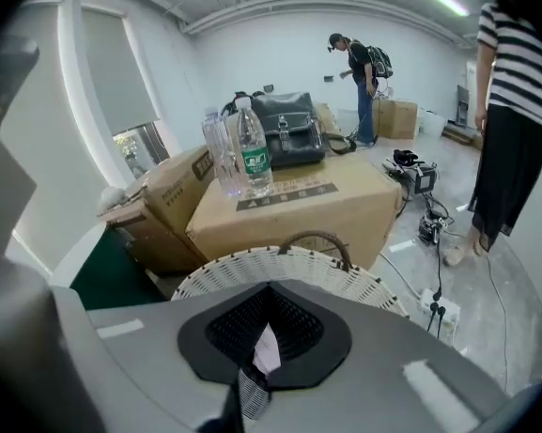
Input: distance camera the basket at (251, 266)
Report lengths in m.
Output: about 0.307 meters
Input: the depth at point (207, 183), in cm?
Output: about 80.5 centimeters
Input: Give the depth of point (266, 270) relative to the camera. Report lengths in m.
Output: about 0.317 meters
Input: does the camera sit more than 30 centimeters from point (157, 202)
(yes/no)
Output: yes
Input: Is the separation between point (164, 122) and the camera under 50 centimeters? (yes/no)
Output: no
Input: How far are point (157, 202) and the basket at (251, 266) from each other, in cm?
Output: about 40.8 centimeters
